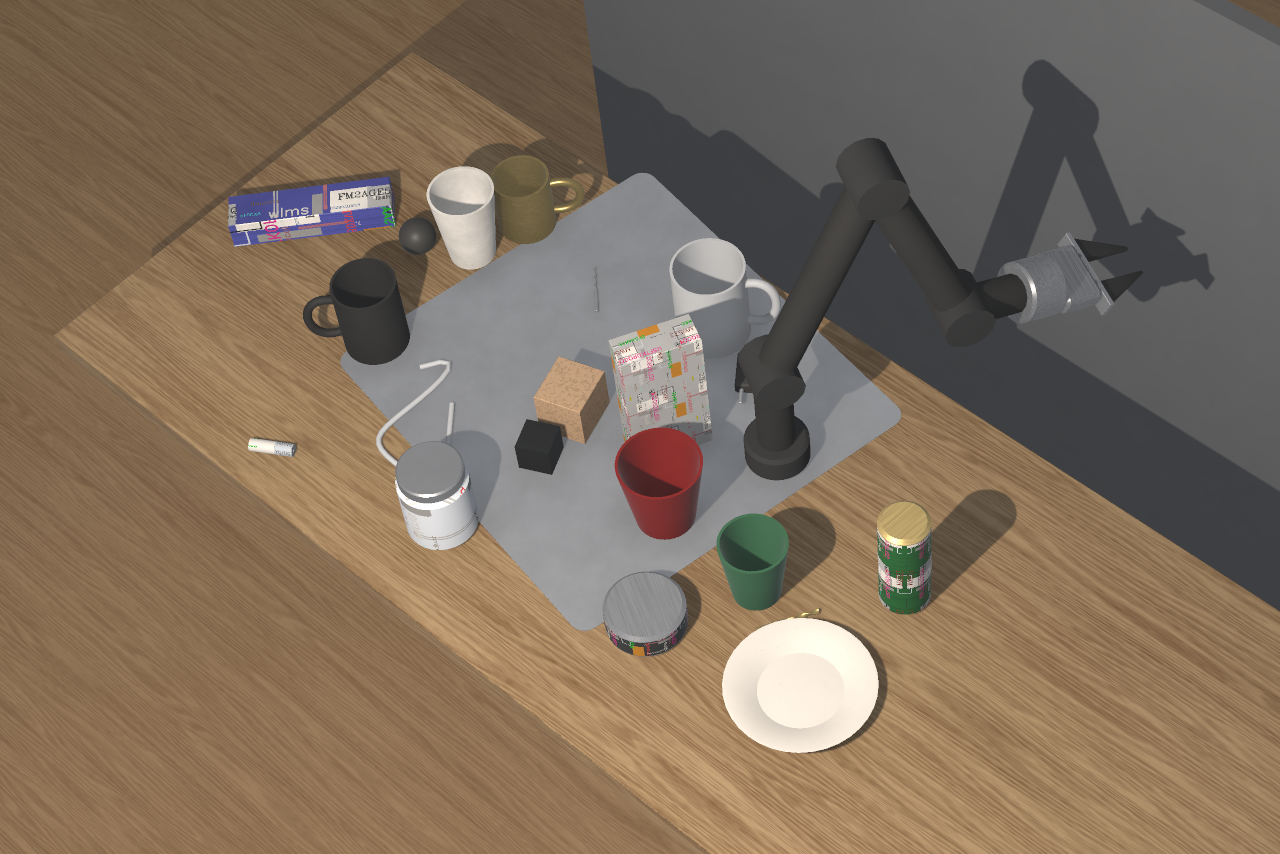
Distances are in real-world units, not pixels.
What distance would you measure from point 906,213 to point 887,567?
13.96 inches

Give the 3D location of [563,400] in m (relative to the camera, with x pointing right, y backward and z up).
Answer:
(-0.081, -2.767, 0.028)

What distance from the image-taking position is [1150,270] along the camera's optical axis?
2.905 m

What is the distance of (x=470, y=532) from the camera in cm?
273.1

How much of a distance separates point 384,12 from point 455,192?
5.290 ft

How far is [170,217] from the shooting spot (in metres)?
4.233

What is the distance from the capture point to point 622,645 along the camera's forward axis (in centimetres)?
262.7

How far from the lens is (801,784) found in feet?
8.315

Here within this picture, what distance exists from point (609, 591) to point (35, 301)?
5.924 ft

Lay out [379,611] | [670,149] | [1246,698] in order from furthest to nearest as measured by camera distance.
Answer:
[379,611]
[670,149]
[1246,698]

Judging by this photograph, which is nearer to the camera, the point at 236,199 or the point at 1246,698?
the point at 1246,698

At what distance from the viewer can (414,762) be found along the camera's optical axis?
3588 mm

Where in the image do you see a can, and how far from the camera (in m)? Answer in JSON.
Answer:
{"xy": [904, 557], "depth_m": 2.550}

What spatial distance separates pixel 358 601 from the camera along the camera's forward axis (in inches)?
147.83

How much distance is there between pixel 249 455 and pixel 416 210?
379 millimetres

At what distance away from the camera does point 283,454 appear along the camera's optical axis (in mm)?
2820

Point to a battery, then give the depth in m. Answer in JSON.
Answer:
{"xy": [272, 447], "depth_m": 2.820}

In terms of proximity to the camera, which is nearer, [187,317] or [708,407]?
[708,407]

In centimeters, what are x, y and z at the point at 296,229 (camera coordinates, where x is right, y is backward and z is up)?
(-39.5, -300.0, 22.7)
